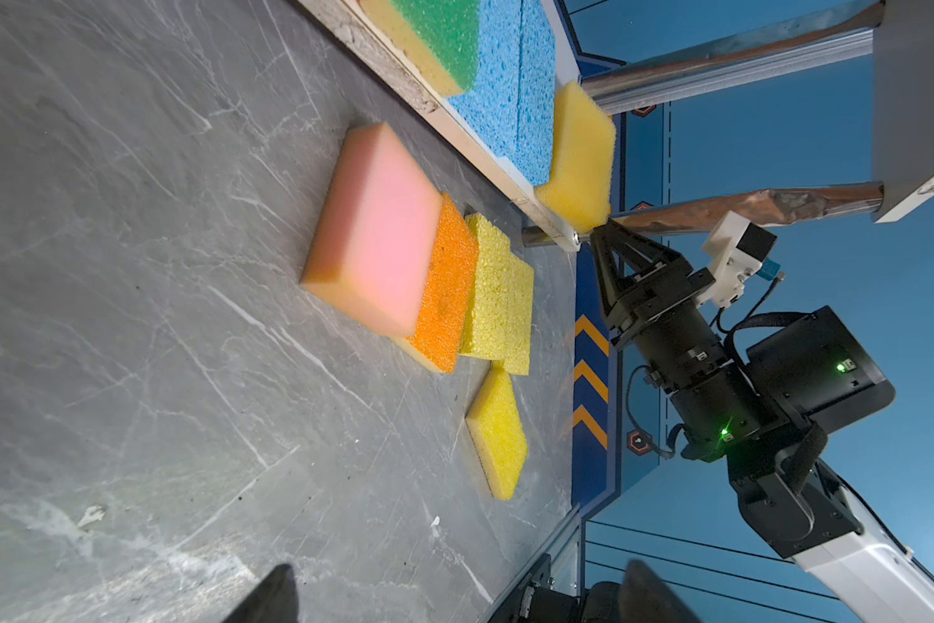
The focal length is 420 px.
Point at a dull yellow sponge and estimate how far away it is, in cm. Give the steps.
Pixel: (486, 323)
Opposite edges: (484, 359), (491, 223)
Apparent size = sqrt((491 - 484)^2 + (359 - 223)^2) = 136 px
Real size ≈ 12.3 cm
Depth = focal length * real size / apparent size = 420 * 12.3 / 136 = 38.0 cm
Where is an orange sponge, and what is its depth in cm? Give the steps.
Pixel: (432, 346)
Opposite edges: (420, 363), (467, 227)
Apparent size = sqrt((467 - 420)^2 + (363 - 227)^2) = 144 px
Real size ≈ 11.5 cm
Depth = focal length * real size / apparent size = 420 * 11.5 / 144 = 33.5 cm
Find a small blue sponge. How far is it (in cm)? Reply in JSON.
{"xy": [486, 106], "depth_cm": 24.8}
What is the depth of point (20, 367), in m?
0.134
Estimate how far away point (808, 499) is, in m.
0.311
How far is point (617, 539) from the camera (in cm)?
79.2
